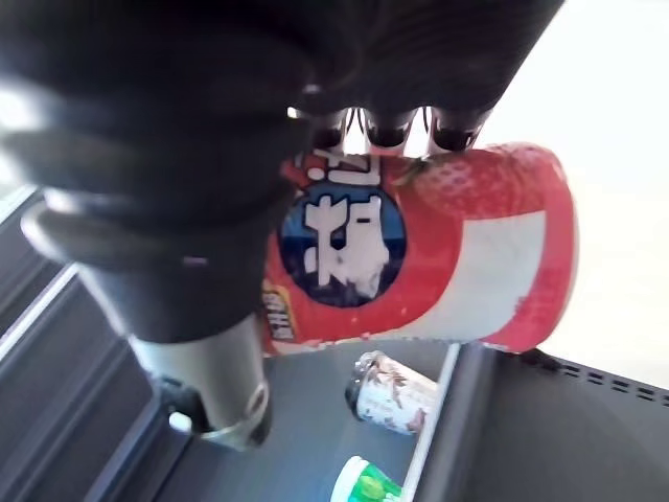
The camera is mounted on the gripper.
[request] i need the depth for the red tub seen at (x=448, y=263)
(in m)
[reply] About 0.092 meters.
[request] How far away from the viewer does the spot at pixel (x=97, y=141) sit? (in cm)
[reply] It's roughly 4.3 centimeters from the lens.
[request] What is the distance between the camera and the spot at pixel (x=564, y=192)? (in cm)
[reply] The spot at pixel (x=564, y=192) sits about 9.0 centimeters away.
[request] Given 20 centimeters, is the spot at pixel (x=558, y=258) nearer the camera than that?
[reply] yes
